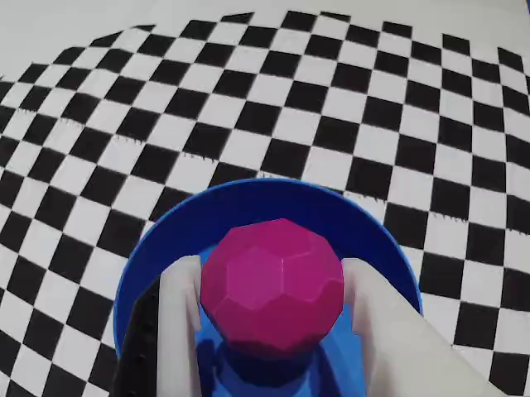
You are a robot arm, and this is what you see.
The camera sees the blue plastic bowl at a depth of 16.8 cm.
